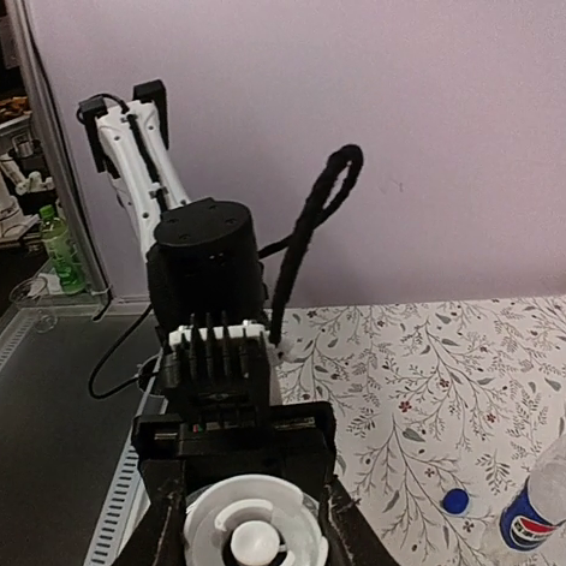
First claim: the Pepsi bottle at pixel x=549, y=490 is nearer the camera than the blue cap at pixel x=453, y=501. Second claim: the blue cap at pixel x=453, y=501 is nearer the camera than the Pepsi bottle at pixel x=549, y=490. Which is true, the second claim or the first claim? The first claim.
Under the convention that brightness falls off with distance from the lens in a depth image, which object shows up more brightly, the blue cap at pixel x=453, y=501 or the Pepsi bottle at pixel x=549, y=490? The Pepsi bottle.
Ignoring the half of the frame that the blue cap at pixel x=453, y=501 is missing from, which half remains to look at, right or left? Right.
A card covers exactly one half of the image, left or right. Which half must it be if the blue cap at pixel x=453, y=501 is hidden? Right.
